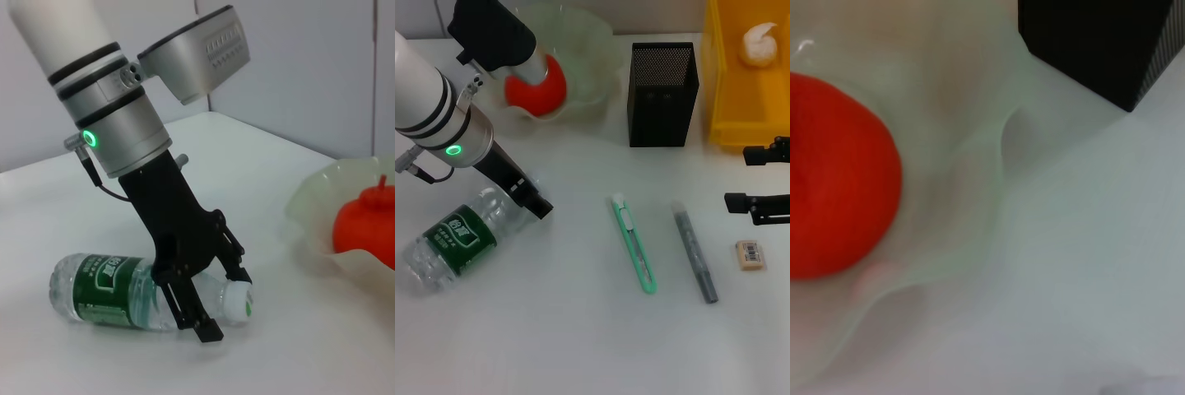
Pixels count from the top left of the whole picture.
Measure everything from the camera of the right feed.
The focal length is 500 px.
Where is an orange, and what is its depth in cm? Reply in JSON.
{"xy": [819, 173], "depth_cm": 18.8}
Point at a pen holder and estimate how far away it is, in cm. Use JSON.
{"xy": [1107, 42], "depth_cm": 21.7}
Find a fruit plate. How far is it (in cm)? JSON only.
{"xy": [969, 165], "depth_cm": 21.0}
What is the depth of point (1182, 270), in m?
0.23
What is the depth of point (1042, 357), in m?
0.21
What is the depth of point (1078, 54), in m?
0.24
